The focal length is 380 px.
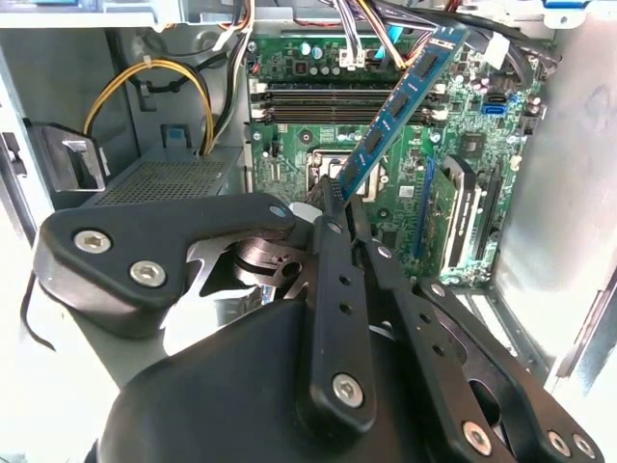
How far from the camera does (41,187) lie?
0.203 m

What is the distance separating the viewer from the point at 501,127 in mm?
326

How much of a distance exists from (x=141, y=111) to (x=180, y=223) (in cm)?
29.4

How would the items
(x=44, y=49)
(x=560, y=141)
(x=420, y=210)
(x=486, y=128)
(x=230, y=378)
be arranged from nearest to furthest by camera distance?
(x=230, y=378) → (x=44, y=49) → (x=560, y=141) → (x=486, y=128) → (x=420, y=210)

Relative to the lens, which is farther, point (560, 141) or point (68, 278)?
point (560, 141)

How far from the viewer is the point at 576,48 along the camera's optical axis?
0.892 ft

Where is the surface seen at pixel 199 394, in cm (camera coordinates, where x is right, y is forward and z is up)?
(-1.7, 6.1, -2.7)

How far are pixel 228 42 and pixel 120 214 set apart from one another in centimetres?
27.2

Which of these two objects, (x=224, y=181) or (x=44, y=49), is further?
(x=224, y=181)

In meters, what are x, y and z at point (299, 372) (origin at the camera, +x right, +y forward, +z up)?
(-0.001, 0.072, -0.027)

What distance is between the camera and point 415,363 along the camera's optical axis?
0.082 metres

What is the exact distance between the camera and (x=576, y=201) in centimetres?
27.4

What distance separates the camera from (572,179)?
0.913 feet

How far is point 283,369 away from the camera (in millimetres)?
73

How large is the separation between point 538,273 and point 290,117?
0.249 metres

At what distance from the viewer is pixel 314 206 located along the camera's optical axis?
15.5cm

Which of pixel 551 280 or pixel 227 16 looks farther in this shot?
pixel 551 280

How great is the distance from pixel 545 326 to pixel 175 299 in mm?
336

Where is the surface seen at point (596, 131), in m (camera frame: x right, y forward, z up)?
(0.195, 0.255, 0.065)

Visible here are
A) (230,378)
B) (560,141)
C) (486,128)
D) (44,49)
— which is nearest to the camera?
(230,378)

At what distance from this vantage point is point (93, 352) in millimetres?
68

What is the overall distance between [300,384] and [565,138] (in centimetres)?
30.7
